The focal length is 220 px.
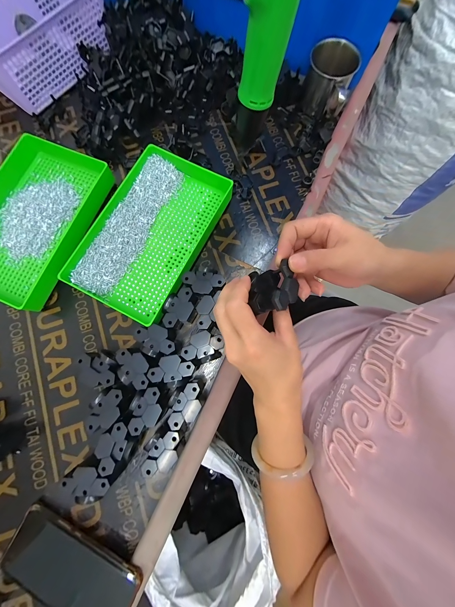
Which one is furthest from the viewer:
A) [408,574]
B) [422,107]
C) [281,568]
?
[422,107]

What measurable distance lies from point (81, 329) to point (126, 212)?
186mm

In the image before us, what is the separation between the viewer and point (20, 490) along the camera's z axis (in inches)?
11.23

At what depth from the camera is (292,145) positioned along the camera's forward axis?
0.38m

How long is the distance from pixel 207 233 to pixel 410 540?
14.64 inches

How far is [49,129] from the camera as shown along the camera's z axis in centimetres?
39.2

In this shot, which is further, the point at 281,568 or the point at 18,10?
the point at 18,10

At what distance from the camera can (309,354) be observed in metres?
0.34

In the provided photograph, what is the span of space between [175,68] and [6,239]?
40.1cm

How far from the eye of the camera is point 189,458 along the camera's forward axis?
28.3 cm

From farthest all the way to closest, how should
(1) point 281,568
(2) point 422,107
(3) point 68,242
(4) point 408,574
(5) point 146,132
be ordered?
(2) point 422,107 → (5) point 146,132 → (3) point 68,242 → (1) point 281,568 → (4) point 408,574

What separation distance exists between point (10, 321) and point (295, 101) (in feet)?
1.93

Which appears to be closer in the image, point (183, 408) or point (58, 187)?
point (183, 408)

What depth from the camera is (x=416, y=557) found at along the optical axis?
0.15 metres

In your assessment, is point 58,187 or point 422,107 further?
point 422,107

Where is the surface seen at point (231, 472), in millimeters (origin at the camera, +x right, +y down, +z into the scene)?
(8, 308, 404)

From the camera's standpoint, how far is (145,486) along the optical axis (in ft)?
0.94

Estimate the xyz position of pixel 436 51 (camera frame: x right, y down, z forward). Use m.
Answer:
(0.400, -0.482, 0.423)

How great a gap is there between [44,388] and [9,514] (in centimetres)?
15.1

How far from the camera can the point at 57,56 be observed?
0.36 m

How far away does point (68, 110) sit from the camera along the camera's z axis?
1.314 ft

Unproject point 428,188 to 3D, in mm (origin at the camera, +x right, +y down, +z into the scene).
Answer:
(561, -321, 618)

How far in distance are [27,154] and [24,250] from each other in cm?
16.7
